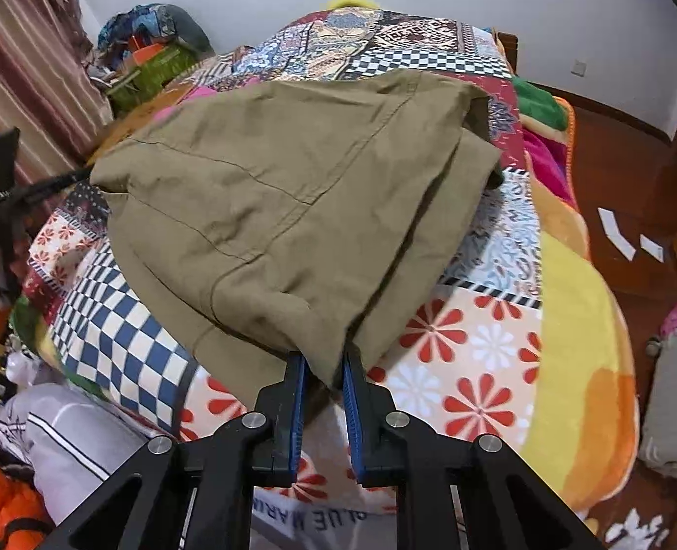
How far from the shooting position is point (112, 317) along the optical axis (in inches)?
5.83

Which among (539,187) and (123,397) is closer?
(123,397)

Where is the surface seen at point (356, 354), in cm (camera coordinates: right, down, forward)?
(0.8, 3.2, 11.8)

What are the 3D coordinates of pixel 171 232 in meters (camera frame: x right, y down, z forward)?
(-0.097, -0.026, 0.157)

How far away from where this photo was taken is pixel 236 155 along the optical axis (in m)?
0.179

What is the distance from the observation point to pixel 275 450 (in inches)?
2.62

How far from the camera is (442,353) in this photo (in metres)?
0.151

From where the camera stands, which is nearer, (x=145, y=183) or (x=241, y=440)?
(x=241, y=440)

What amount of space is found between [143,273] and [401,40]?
0.604m

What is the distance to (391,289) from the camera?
145 millimetres

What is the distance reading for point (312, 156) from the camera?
172 millimetres

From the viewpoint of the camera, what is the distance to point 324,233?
0.477 ft

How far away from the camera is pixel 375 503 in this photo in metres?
0.116

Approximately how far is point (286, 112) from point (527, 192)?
0.214 meters

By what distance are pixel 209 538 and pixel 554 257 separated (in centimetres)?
24.4

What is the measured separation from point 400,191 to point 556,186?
0.271 meters

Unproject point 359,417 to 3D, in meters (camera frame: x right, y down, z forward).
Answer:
(0.006, 0.039, 0.077)

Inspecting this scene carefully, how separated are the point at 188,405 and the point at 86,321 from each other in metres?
0.109

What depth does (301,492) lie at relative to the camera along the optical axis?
127mm

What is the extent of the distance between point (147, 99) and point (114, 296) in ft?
5.812

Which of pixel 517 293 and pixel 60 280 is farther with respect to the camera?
pixel 60 280

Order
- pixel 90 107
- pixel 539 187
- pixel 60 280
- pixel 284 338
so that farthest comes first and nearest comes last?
pixel 90 107 > pixel 60 280 > pixel 539 187 > pixel 284 338

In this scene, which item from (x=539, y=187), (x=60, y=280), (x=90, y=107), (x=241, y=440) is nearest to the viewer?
(x=241, y=440)
